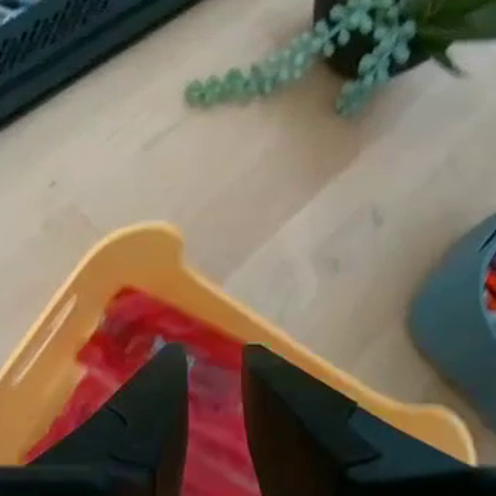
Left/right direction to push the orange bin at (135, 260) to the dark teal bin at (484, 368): right.
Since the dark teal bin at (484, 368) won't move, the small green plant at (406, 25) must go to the right in the image to meet it.
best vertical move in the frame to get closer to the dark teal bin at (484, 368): down
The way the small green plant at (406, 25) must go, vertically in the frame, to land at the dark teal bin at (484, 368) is down.
